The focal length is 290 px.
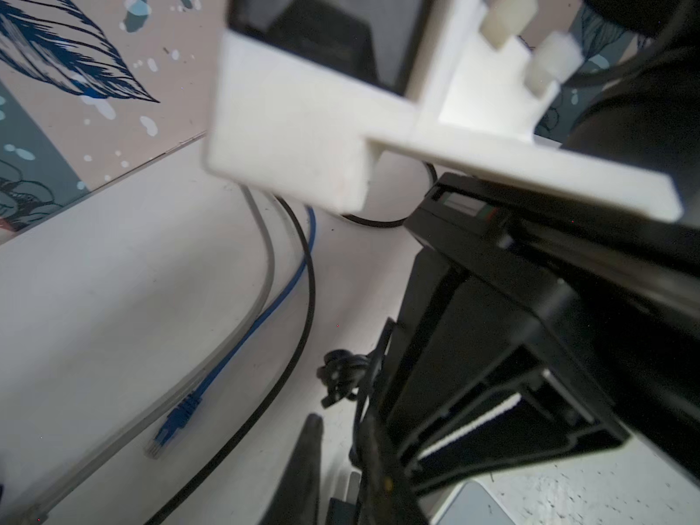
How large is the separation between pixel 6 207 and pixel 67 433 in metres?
0.288

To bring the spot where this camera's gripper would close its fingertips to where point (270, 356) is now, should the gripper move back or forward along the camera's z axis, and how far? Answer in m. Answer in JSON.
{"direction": "forward", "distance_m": 0.160}

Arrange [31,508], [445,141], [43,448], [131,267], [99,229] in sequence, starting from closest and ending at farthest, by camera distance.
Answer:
[445,141], [31,508], [43,448], [131,267], [99,229]

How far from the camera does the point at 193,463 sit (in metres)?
0.207

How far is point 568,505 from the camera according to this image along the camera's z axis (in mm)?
209

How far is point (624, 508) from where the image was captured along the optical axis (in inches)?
8.27

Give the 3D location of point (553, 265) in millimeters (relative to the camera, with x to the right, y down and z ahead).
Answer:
(52, 1, 77)

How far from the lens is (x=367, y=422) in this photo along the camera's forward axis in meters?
0.088

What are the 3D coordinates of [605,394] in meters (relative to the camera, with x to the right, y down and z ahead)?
(0.063, 0.030, 0.075)

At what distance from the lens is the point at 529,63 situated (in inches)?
2.54

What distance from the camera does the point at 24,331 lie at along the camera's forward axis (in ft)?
0.831

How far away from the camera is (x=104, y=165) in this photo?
39.5 cm

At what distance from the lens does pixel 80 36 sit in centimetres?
32.6

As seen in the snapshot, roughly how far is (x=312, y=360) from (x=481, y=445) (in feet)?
0.572

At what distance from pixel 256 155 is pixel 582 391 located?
0.289 ft

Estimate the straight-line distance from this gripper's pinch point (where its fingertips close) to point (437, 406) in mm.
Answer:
33

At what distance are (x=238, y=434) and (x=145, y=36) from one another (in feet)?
1.551

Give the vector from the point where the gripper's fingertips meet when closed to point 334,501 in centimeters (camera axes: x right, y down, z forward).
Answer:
(-0.7, 9.7, 10.1)

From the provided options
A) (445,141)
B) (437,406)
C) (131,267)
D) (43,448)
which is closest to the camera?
(445,141)

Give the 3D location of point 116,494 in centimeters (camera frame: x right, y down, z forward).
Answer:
(-15.5, 14.4, 19.4)

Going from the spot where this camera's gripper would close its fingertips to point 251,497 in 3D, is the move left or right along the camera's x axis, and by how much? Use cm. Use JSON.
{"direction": "left", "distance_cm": 6.2}

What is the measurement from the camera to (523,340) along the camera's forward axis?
0.065m

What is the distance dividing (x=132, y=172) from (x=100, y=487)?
0.380 metres

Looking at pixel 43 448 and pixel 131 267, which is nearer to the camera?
pixel 43 448

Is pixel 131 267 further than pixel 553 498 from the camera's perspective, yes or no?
Yes

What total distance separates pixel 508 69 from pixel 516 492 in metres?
0.251

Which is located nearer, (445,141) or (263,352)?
(445,141)
